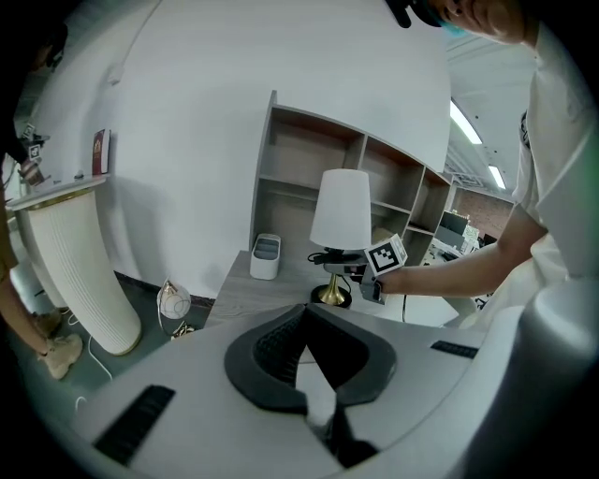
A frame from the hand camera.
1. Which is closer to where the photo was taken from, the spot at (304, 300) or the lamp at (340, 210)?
The lamp at (340, 210)
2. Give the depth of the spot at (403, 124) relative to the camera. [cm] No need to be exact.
47 centimetres
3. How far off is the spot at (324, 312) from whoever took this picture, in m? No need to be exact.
0.09 metres
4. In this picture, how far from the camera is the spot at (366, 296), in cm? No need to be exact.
32 centimetres
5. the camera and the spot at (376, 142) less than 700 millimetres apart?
Yes
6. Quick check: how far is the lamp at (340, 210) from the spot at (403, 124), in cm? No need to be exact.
65 centimetres
